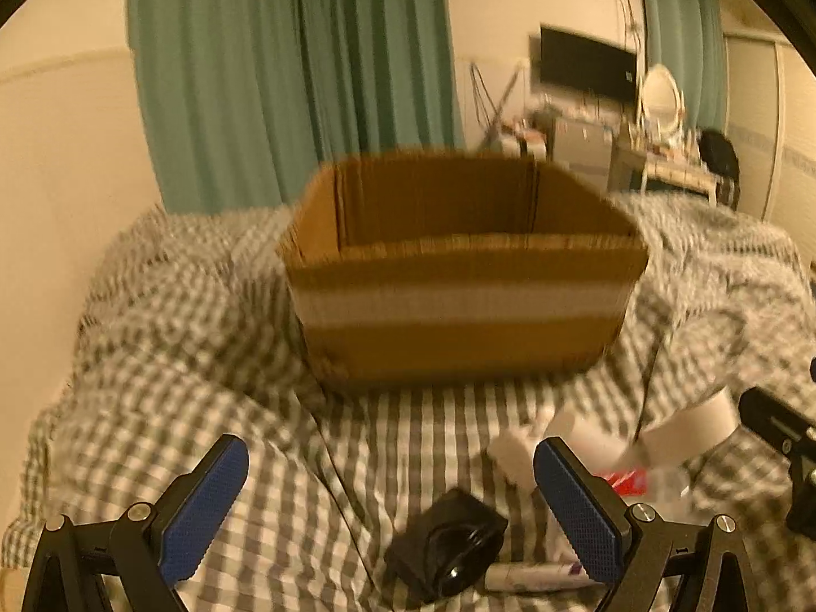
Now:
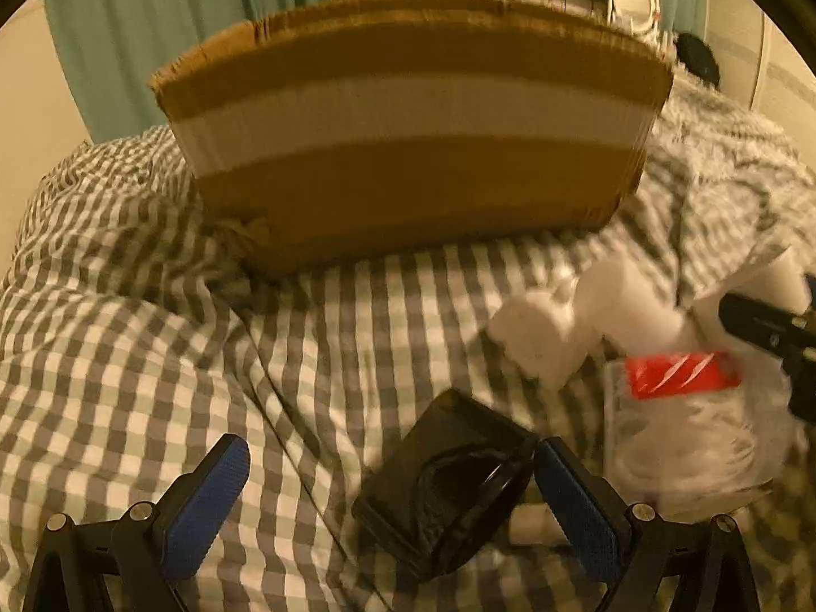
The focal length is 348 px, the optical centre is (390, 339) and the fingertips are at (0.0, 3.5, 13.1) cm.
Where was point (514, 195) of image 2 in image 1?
[518, 355]
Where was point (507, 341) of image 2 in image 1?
[498, 459]
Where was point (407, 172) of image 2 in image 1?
[445, 343]
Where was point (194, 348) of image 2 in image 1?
[281, 437]
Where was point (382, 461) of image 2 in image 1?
[406, 527]
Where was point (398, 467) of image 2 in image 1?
[416, 530]
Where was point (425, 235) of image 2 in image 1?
[452, 378]
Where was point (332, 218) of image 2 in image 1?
[391, 366]
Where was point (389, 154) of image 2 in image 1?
[434, 332]
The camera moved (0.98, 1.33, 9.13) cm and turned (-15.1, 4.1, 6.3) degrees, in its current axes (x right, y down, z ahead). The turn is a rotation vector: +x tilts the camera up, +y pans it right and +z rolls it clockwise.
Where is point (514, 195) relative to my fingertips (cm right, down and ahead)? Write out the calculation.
Same point in image 1: (518, 355)
Lens distortion: too large to triangulate
Estimated depth ≈ 17.7 cm
Right of the camera ≈ 7.1 cm
Down from the camera ≈ -8.2 cm
Offset = (right, down, depth) - fingertips = (7.1, -8.2, 17.7) - (0.0, 3.5, 13.1) = (7.1, -11.7, 4.6) cm
Between the fingers? no
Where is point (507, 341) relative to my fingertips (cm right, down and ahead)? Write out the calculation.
Same point in image 1: (498, 459)
Lens distortion: too large to triangulate
Estimated depth ≈ 16.6 cm
Right of the camera ≈ 5.8 cm
Down from the camera ≈ 0.1 cm
Offset = (right, down, depth) - fingertips = (5.8, 0.1, 16.6) - (0.0, 3.5, 13.1) = (5.8, -3.4, 3.5) cm
Between the fingers? no
